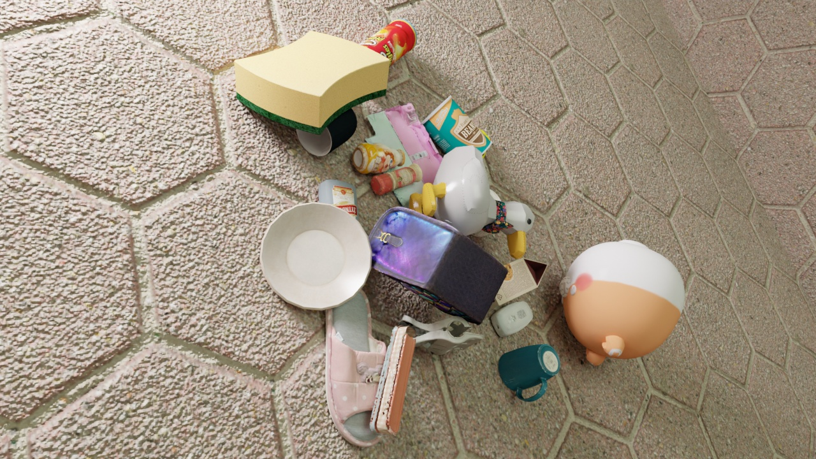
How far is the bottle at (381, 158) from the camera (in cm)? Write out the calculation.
Endpoints: (351, 158), (405, 158)
True span ≈ 11.1 cm
Apparent span = 405 − 351 = 54 px
Focal length ≈ 580 px
Distance from the camera = focal length × true span ÷ apparent span = 580 × 11.1 ÷ 54 = 119.2 cm
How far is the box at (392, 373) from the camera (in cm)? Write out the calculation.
Endpoints: (403, 325), (383, 433)
True span ≈ 18.1 cm
Apparent span = √((403 − 383)² + (433 − 325)²) = 110 px
Distance from the camera = focal length × true span ÷ apparent span = 580 × 18.1 ÷ 110 = 95.4 cm
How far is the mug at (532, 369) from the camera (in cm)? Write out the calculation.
Endpoints: (498, 368), (560, 368)
True span ≈ 12.4 cm
Apparent span = 560 − 498 = 62 px
Distance from the camera = focal length × true span ÷ apparent span = 580 × 12.4 ÷ 62 = 116.0 cm
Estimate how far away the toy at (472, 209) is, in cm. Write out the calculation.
Endpoints: (412, 193), (526, 250)
True span ≈ 26.5 cm
Apparent span = √((526 − 412)² + (250 − 193)²) = 127 px
Distance from the camera = focal length × true span ÷ apparent span = 580 × 26.5 ÷ 127 = 121.0 cm
